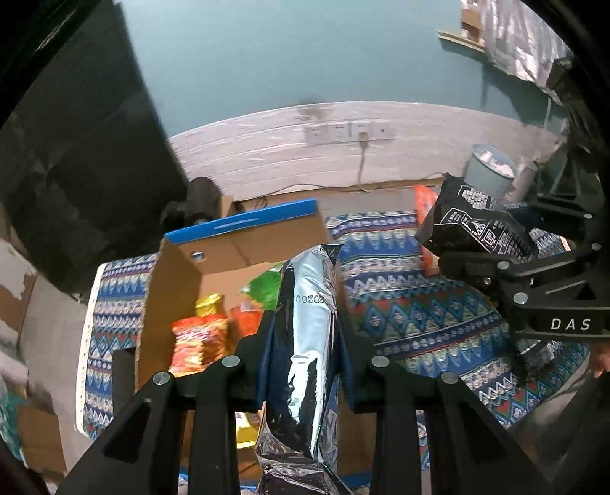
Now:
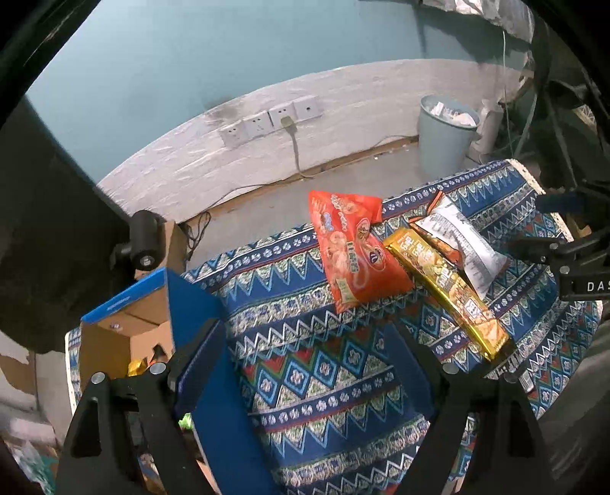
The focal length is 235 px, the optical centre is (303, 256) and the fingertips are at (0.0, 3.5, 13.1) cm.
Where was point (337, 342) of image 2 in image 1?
[426, 297]
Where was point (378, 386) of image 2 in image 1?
[453, 336]
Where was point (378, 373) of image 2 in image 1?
[453, 326]
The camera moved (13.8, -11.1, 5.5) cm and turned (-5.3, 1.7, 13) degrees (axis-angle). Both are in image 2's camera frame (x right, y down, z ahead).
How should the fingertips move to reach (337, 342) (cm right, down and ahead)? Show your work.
Match in image 1: (426, 297)
Lens distortion: noticeable, but triangulation still works here
Corrected for the turn = (426, 297) rotated by (5.3, -1.7, -13) degrees = (420, 247)
Disparity in y = 247 − 342 = -95 px
Pixels from centre = 247 − 256 = -9 px
Depth = (focal length × move down − pixels from centre × move ahead) ÷ disparity = (235 × (-11.1) − (-9) × 5.5) ÷ (-95) = (-2608.5 − (-49.5)) ÷ (-95) = -2559 ÷ (-95) = 26.9 cm
Right of the camera ≈ 4.0 cm
Down from the camera ≈ 10.3 cm
From the fingertips = (right, down, depth) − fingertips = (4.0, 10.3, 26.9) − (0.0, 3.5, 13.1) = (4.0, 6.8, 13.8) cm
Between the fingers? no
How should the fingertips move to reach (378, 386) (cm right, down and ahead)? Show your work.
Match in image 1: (453, 336)
Lens distortion: too large to triangulate
Depth ≈ 23.0 cm
Right of the camera ≈ 8.6 cm
Down from the camera ≈ 14.9 cm
From the fingertips = (right, down, depth) − fingertips = (8.6, 14.9, 23.0) − (0.0, 3.5, 13.1) = (8.6, 11.4, 9.9) cm
Between the fingers? no
